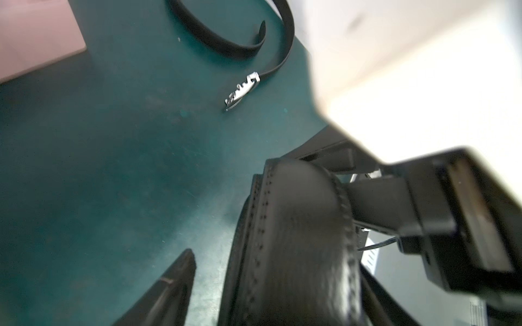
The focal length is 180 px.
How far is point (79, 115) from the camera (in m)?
0.229
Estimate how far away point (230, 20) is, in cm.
38.4
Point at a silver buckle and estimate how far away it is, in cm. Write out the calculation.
Location: (247, 86)
Opposite edges: (226, 105), (258, 74)
Size in the image = √((258 − 226)² + (105 − 74)²) = 45 px
Actual size ≈ 7.8 cm
Distance from the camera = focal length × actual size ÷ size in the image = 180 × 7.8 ÷ 45 = 31.2 cm
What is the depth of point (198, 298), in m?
0.234
